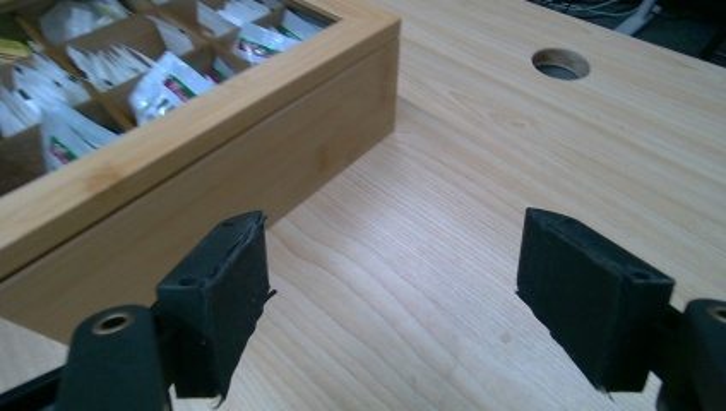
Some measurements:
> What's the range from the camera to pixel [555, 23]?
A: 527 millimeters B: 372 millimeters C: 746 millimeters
B
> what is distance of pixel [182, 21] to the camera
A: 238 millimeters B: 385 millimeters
A
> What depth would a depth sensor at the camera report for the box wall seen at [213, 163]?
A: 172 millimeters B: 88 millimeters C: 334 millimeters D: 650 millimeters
A
